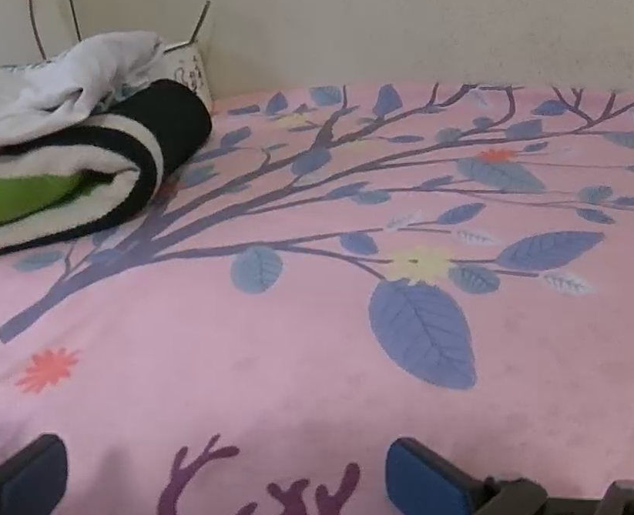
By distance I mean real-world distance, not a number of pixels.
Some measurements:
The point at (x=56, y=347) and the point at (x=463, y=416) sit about 190 mm from each other.
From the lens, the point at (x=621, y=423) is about 153 mm away.
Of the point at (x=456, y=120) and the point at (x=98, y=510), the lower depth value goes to the point at (x=98, y=510).
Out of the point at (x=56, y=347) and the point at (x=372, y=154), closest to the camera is the point at (x=56, y=347).
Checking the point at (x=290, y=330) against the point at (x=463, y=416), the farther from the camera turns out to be the point at (x=290, y=330).
